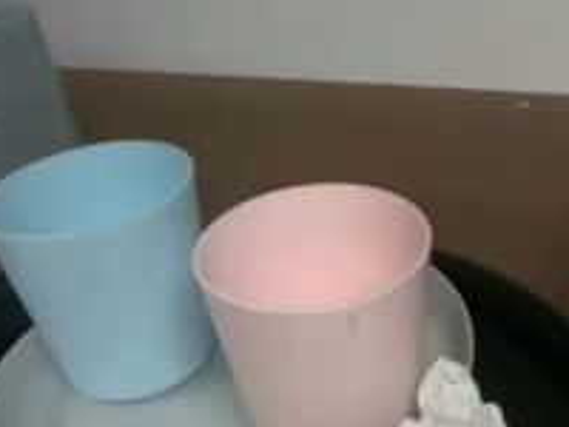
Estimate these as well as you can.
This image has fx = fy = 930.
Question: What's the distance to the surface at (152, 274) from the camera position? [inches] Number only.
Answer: 14.3

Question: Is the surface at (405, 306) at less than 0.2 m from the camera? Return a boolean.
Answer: false

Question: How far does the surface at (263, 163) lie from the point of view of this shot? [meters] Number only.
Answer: 0.583

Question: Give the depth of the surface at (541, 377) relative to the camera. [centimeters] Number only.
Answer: 35.6

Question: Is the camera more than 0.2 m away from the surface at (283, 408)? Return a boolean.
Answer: true

